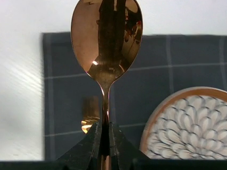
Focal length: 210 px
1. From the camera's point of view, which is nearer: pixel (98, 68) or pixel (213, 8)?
pixel (98, 68)
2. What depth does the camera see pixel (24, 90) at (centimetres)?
31.9
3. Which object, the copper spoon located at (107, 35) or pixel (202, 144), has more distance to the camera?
pixel (202, 144)
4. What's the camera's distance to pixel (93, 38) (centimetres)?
12.1
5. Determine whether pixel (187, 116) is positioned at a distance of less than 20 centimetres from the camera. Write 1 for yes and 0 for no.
0
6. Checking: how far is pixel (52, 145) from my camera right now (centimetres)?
30.4
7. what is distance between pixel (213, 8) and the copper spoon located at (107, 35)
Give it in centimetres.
34.9
